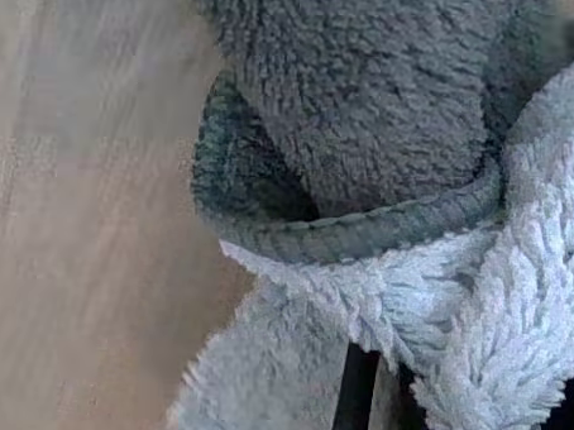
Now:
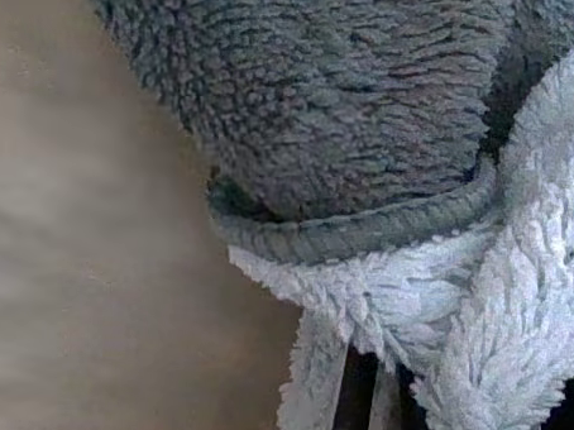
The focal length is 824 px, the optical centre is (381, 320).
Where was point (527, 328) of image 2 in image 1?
moved
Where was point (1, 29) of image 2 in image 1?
out of view
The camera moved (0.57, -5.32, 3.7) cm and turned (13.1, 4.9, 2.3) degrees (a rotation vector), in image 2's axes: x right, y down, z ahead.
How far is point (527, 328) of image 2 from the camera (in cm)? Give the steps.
Match in image 1: it moved, so can't triangulate
Estimated depth ≈ 9.7 cm
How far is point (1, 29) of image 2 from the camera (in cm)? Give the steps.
Match in image 1: out of view, so can't triangulate
Estimated depth ≈ 13.8 cm
